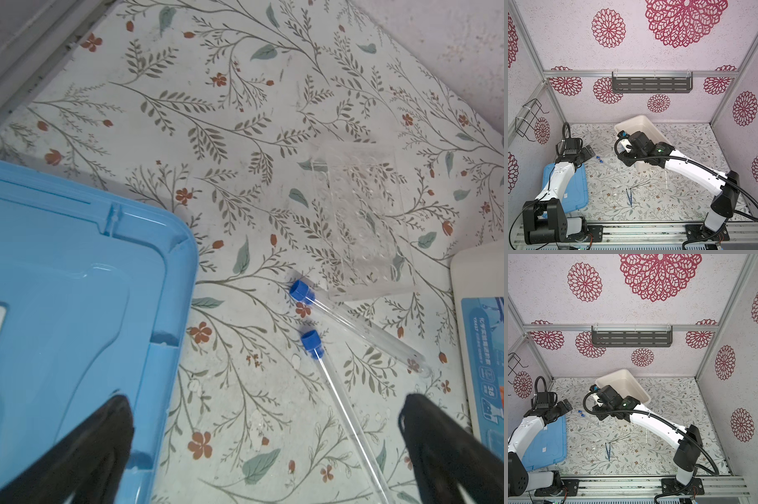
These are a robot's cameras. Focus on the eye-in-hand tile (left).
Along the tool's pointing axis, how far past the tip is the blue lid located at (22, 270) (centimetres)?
~10.5 centimetres
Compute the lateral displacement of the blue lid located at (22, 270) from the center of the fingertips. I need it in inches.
6.5 inches to the left
